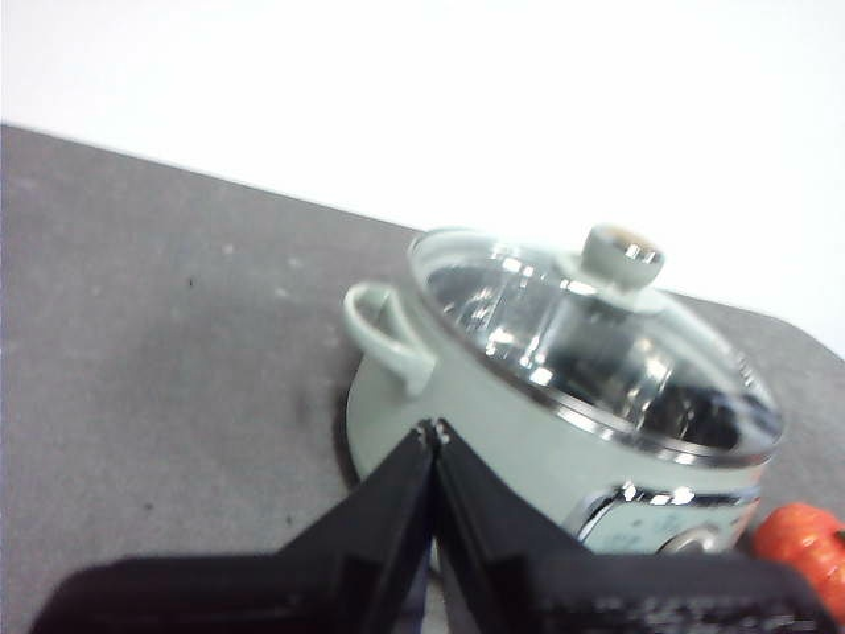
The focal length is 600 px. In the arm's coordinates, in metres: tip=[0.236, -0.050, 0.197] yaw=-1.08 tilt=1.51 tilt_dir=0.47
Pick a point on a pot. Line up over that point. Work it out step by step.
Pot: at (502, 423)
Where the gripper would land: below the image
Gap right in the image: about 0.058 m
Gap up in the image: about 0.123 m
Image right, in the arm's axes = (cos(yaw), sin(yaw)) = (cos(-1.08), sin(-1.08)) = (0.471, -0.882)
Image up, in the arm's axes = (-sin(yaw), cos(yaw)) = (0.882, 0.471)
Move = gap right * image right + gap up * image up = 0.058 * (0.471, -0.882) + 0.123 * (0.882, 0.471) = (0.136, 0.007) m
New position = tip + move = (0.236, -0.050) + (0.136, 0.007) = (0.372, -0.043) m
Distance to move = sqrt(0.136^2 + 0.007^2) = 0.136 m
Lined up to begin with (within 0.02 m)? 0.136 >= 0.02, so no
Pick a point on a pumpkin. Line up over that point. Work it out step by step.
Pumpkin: at (806, 542)
Where the gripper would land: below the image
Gap right in the image: about 0.321 m
Gap up in the image: about 0.204 m
Image right, in the arm's axes = (cos(yaw), sin(yaw)) = (cos(-1.08), sin(-1.08)) = (0.471, -0.882)
Image up, in the arm's axes = (-sin(yaw), cos(yaw)) = (0.882, 0.471)
Move = gap right * image right + gap up * image up = 0.321 * (0.471, -0.882) + 0.204 * (0.882, 0.471) = (0.331, -0.187) m
New position = tip + move = (0.236, -0.050) + (0.331, -0.187) = (0.567, -0.237) m
Distance to move = sqrt(0.331^2 + (-0.187)^2) = 0.380 m
Lined up to begin with (within 0.02 m)? 0.380 >= 0.02, so no
